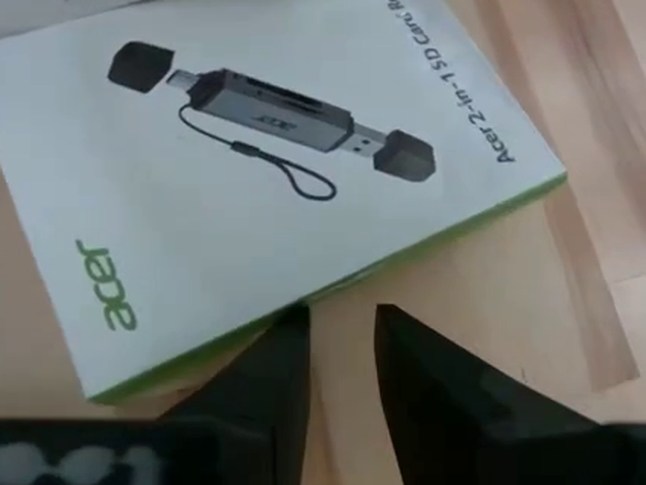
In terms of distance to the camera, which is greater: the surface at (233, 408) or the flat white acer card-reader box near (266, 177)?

the flat white acer card-reader box near (266, 177)

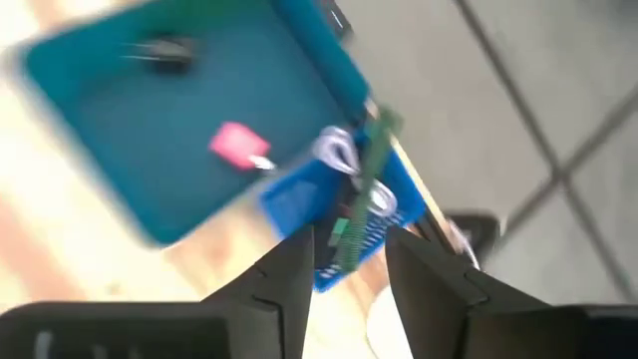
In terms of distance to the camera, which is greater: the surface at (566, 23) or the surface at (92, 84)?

the surface at (566, 23)

